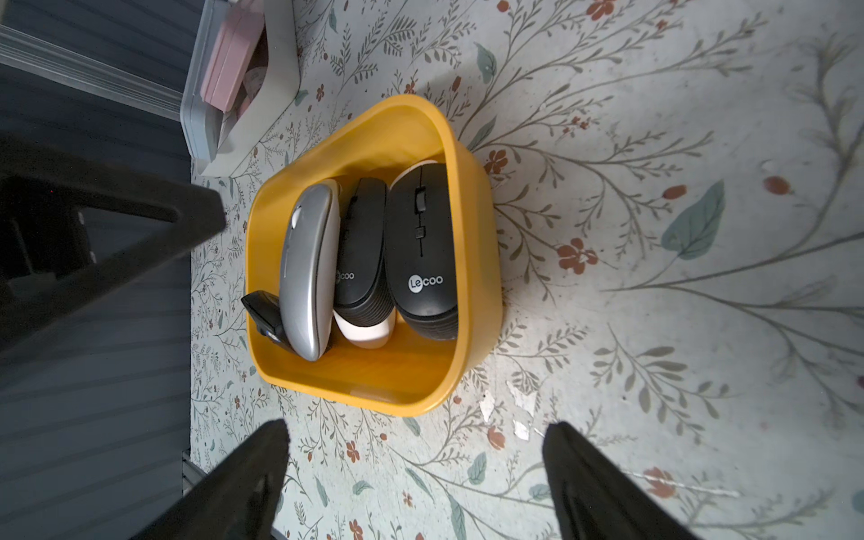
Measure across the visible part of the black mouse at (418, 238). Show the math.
Real size ≈ 9.5 cm
Edge pixels: (414, 168), (424, 336)
Apparent size = √((424 − 414)² + (336 − 168)²) = 168 px
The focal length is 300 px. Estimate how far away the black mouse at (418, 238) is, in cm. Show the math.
Depth = focal length × real size / apparent size = 300 × 9.5 / 168 = 17.0 cm
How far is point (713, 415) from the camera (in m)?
0.13
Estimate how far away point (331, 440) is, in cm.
30.6
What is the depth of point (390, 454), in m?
0.25
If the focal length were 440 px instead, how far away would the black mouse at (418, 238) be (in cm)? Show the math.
Depth = focal length × real size / apparent size = 440 × 9.5 / 168 = 24.9 cm
